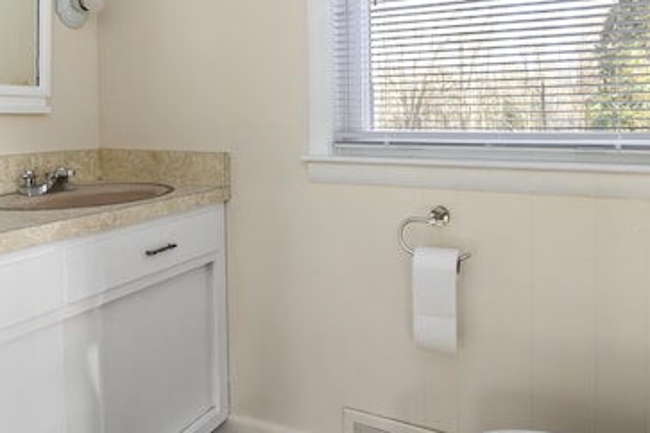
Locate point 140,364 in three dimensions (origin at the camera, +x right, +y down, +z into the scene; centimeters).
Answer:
(-48, 39, 153)

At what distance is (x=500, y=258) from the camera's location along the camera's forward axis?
1458 mm

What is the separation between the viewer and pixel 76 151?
1.98 meters

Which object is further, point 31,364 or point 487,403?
point 487,403

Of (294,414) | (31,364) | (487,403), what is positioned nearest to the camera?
(31,364)

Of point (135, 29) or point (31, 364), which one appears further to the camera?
point (135, 29)

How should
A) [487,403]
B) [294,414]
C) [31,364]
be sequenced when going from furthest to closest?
[294,414], [487,403], [31,364]

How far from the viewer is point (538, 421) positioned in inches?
57.0

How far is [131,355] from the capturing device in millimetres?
1507

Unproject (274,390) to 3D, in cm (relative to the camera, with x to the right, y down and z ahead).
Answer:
(-15, 54, 182)

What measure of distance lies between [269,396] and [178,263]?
536 mm

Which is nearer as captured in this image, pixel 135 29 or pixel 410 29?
pixel 410 29

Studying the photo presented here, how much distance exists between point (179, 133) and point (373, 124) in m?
0.66

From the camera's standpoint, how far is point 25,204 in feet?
5.18

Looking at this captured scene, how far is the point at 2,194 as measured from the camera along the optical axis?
5.66 feet

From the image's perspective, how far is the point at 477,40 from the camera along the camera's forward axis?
1.45 meters

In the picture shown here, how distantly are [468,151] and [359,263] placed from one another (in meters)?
0.44

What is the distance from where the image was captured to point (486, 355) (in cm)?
150

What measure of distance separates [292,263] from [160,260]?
0.40 m

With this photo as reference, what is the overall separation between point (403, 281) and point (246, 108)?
71 centimetres

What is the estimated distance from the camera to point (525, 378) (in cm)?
145

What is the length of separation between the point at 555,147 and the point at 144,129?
1321mm

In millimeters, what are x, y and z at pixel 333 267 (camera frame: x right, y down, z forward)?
(28, 148, 1686)
